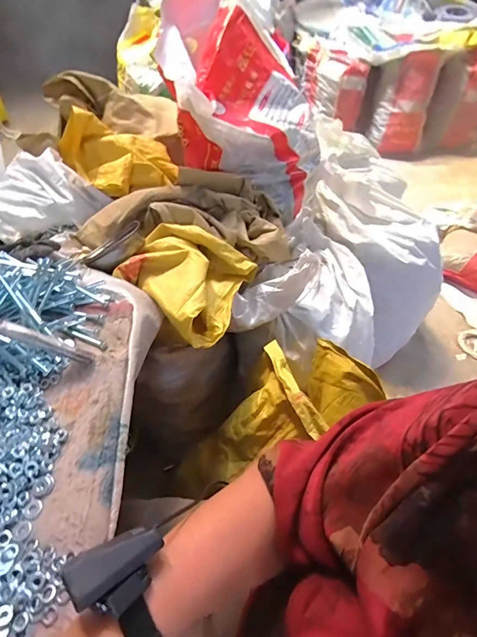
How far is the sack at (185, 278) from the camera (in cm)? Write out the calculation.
Endpoints: (142, 244), (229, 325)
Real size ≈ 21.3 cm
Size in pixels = sqrt((229 - 142)^2 + (325 - 244)^2) = 119 px
Focal length ≈ 370 px
Depth = focal length * real size / size in pixels = 370 * 21.3 / 119 = 66.2 cm
